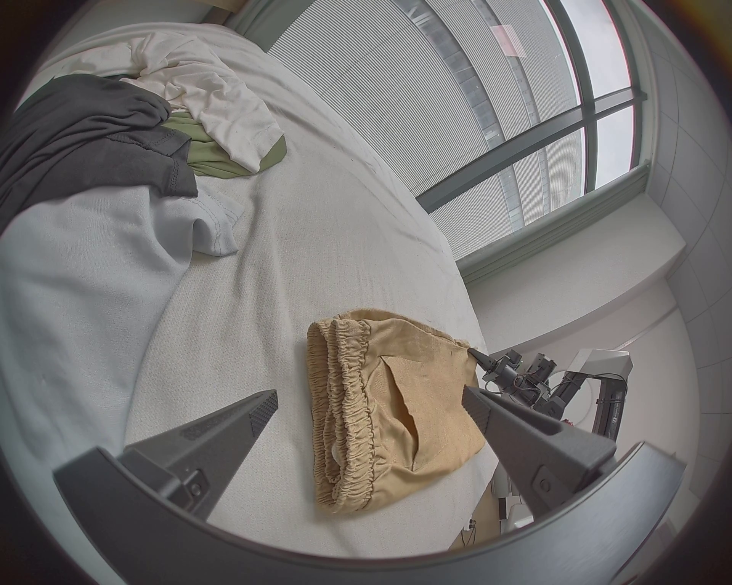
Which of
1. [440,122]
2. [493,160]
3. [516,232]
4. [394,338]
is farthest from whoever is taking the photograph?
[516,232]

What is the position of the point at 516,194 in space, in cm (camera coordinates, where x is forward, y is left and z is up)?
(122.1, -119.2, 77.4)

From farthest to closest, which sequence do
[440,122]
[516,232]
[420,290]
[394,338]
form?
[516,232] → [440,122] → [420,290] → [394,338]

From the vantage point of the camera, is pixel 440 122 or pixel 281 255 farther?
pixel 440 122

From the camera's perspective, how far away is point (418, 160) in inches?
43.46

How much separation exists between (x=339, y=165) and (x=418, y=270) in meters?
0.321

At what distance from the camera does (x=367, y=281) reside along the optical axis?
291 millimetres

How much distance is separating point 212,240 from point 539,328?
85.98 inches

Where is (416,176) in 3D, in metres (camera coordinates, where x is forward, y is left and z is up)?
(1.207, -0.347, 0.791)

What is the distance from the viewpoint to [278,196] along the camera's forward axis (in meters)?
0.212

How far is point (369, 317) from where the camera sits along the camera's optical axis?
0.199 m

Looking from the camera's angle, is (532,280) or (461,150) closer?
(461,150)

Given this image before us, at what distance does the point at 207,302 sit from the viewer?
0.117 m

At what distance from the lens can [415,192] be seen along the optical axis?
4.322 ft

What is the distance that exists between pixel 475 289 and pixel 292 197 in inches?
82.35

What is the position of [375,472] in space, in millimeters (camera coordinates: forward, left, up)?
(115, -8, -133)

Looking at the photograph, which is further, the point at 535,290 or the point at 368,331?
the point at 535,290

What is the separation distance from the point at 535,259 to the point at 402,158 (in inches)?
63.50

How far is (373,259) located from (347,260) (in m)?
0.075

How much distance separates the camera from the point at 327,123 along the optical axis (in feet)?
1.587

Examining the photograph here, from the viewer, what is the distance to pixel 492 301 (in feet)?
5.799

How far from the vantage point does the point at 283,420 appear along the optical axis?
123 mm

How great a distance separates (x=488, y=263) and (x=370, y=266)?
1.804 m
